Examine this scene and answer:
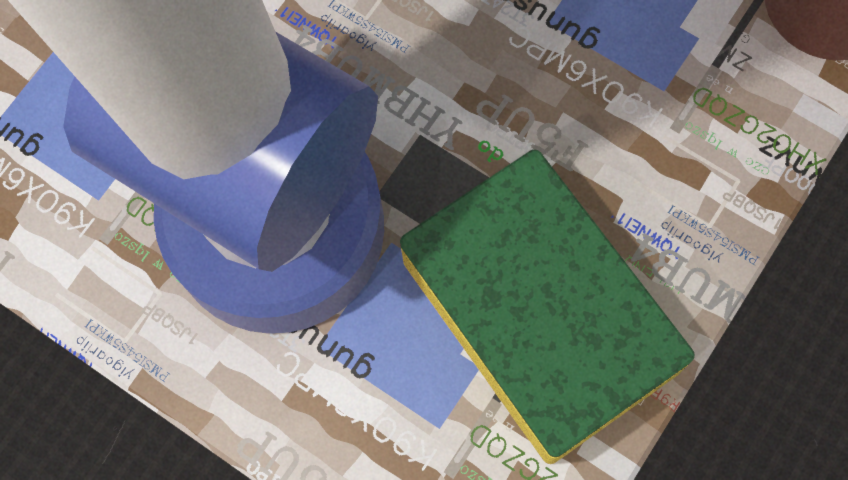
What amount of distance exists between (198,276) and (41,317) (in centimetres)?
7.7

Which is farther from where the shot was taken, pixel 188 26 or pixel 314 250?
pixel 314 250

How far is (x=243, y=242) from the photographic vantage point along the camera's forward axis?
1.116 ft

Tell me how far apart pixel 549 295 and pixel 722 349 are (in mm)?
712

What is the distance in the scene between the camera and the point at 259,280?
429mm

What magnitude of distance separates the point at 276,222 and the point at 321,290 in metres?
0.091

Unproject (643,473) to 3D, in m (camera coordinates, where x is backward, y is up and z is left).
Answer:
(-1.069, -0.208, -0.195)

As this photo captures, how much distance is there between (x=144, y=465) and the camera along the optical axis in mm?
1083

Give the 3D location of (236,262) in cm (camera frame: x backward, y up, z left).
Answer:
(-43.1, -0.8, 6.7)

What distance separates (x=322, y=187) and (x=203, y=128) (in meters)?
0.069

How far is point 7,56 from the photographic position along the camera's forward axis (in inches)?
19.49

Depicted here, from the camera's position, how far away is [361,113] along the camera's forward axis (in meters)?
0.358

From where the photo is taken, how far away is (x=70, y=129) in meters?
0.348

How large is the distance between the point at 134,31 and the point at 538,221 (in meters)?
0.222

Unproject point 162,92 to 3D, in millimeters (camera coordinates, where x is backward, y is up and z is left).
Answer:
(-272, 33, 59)

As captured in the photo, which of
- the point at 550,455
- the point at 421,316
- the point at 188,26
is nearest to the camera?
the point at 188,26

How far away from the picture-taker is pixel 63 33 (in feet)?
0.790

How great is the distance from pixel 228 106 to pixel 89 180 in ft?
0.666

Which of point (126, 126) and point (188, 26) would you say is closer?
point (188, 26)

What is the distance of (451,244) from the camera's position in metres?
0.436

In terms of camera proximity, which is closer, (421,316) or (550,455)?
(550,455)

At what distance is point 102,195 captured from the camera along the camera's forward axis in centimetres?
47.7

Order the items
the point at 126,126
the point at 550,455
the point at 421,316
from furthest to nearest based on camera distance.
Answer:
1. the point at 421,316
2. the point at 550,455
3. the point at 126,126
